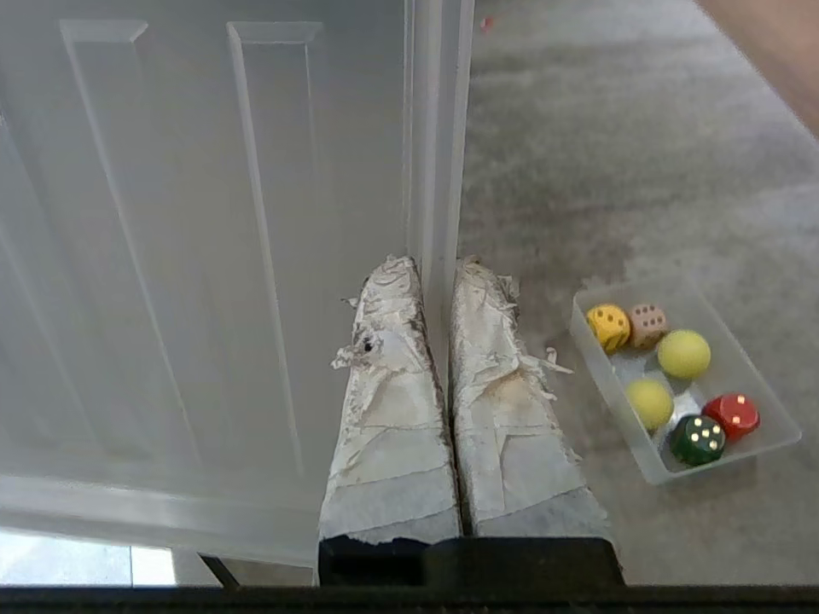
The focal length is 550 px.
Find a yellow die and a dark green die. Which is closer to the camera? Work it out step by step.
Yellow die: pixel (609, 322), depth ≈ 74.5 cm
Dark green die: pixel (696, 433), depth ≈ 65.9 cm
Comparison: 65.9 < 74.5
Closer to the camera: dark green die
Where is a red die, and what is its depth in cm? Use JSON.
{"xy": [730, 408], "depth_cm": 67.7}
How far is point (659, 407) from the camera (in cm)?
67.3
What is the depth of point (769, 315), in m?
0.805
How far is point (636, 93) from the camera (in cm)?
110.5
